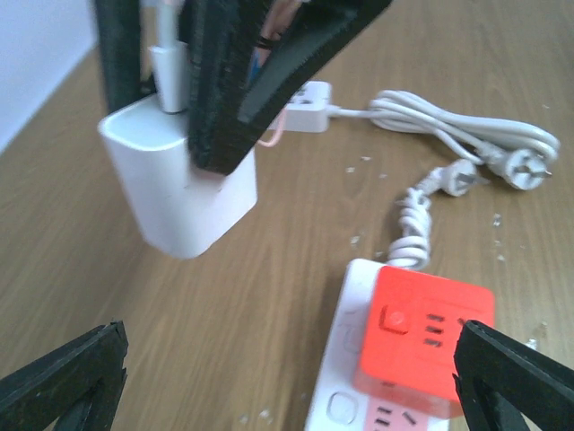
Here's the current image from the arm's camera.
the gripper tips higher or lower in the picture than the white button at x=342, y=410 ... higher
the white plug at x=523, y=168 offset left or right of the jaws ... 20.2 cm to the right
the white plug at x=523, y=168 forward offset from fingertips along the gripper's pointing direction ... 21.6 cm
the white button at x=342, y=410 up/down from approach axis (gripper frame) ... 12.1 cm down
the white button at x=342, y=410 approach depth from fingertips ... 6.8 cm
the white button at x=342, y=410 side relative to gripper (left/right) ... right
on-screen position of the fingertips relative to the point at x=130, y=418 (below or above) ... above
